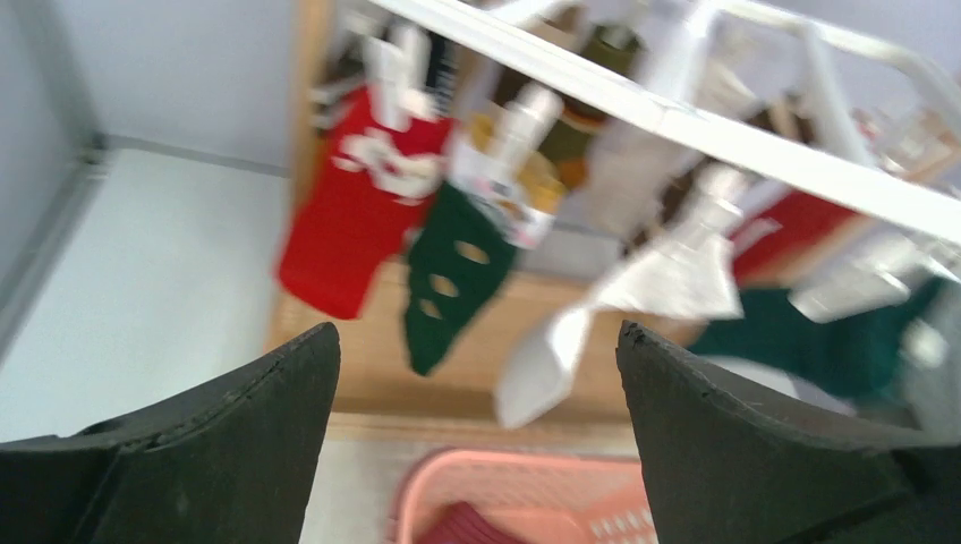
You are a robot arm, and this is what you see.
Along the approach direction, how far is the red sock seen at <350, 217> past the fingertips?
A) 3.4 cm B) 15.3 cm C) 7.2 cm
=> B
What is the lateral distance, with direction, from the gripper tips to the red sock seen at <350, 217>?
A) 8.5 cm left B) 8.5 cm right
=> A
